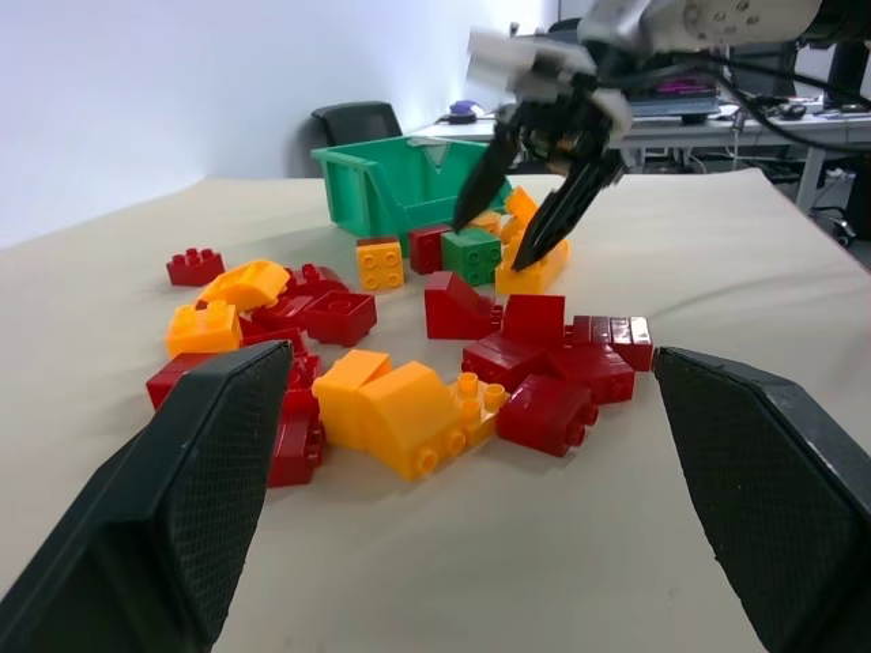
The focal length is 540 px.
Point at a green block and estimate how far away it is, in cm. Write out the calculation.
Location: (472, 250)
Edge pixels: (442, 256), (500, 256)
Size in the image = 500 − 442 = 58 px
True size ≈ 4.1 cm
Depth = focal length × true size ÷ size in the image = 540 × 4.1 ÷ 58 = 38.2 cm
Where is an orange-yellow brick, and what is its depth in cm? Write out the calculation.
Location: (210, 329)
Edge pixels: (167, 334), (238, 323)
Size in the image = √((238 − 167)² + (334 − 323)²) = 72 px
True size ≈ 4.0 cm
Depth = focal length × true size ÷ size in the image = 540 × 4.0 ÷ 72 = 30.0 cm
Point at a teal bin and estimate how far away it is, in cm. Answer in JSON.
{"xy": [376, 191], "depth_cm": 42.6}
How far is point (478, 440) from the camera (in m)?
0.228
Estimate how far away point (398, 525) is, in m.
0.193
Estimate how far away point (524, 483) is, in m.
0.208
